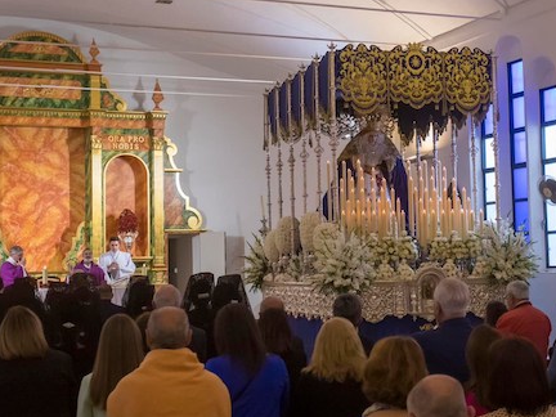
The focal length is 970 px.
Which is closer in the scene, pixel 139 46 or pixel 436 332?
pixel 436 332

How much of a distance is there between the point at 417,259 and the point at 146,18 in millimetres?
9578

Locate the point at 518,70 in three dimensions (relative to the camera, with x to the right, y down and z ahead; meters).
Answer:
(3.83, -2.20, 15.46)

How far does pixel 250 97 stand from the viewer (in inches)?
828

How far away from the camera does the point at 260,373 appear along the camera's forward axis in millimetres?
4797

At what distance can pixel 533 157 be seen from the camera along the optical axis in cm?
1485

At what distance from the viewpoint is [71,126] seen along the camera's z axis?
19.8 metres

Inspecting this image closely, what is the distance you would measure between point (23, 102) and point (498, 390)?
17.1 m

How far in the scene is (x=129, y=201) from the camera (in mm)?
20172

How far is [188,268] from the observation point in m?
20.4

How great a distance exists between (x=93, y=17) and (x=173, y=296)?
13.5m

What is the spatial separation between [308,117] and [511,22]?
4.47 m

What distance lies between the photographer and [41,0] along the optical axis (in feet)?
59.9

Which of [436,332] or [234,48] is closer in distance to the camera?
[436,332]

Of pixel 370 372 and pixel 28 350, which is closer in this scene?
pixel 370 372

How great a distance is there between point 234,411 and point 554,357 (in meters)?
2.82

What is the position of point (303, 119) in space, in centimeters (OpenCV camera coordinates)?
(33, -117, 1271)

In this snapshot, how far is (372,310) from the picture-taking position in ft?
36.0

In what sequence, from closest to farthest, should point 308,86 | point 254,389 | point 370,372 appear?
point 370,372, point 254,389, point 308,86

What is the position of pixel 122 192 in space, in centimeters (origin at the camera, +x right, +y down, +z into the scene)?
(-323, -33, 2018)

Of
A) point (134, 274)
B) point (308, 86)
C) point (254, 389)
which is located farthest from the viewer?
point (134, 274)

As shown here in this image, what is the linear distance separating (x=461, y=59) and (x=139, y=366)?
9043 millimetres

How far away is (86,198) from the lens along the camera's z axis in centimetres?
1965
